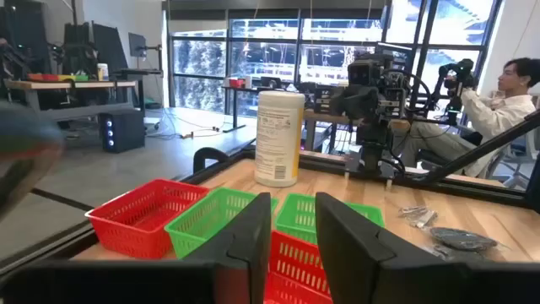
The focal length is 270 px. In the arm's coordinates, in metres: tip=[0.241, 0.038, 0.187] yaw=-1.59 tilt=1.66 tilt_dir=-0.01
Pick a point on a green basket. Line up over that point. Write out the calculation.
Green basket: pixel (196, 226)
Going straight down, the gripper lands: below the image
Gap right in the image ≈ -0.115 m
Gap up in the image ≈ 0.271 m
Image right, in the arm's axes = (cos(yaw), sin(yaw)) = (cos(-1.59), sin(-1.59)) = (-0.019, -1.000)
Image up, in the arm's axes = (-sin(yaw), cos(yaw)) = (1.000, -0.019)
Move = gap right * image right + gap up * image up = -0.115 * (-0.019, -1.000) + 0.271 * (1.000, -0.019) = (0.273, 0.110) m
Target = tip + move = (0.241, 0.038) + (0.273, 0.110) = (0.514, 0.148) m
Length of the move = sqrt(0.273^2 + 0.110^2) = 0.294 m
Lined up before the move (within 0.02 m)? 0.294 >= 0.02, so no
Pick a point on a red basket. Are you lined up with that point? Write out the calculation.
Red basket: pixel (143, 235)
Going straight down, the gripper lands: below the image
Gap right in the image ≈ -0.165 m
Gap up in the image ≈ 0.206 m
Image right, in the arm's axes = (cos(yaw), sin(yaw)) = (cos(-1.59), sin(-1.59)) = (-0.019, -1.000)
Image up, in the arm's axes = (-sin(yaw), cos(yaw)) = (1.000, -0.019)
Move = gap right * image right + gap up * image up = -0.165 * (-0.019, -1.000) + 0.206 * (1.000, -0.019) = (0.209, 0.161) m
Target = tip + move = (0.241, 0.038) + (0.209, 0.161) = (0.450, 0.199) m
Length of the move = sqrt(0.209^2 + 0.161^2) = 0.264 m
Lined up (within 0.02 m)? 0.264 >= 0.02, so no
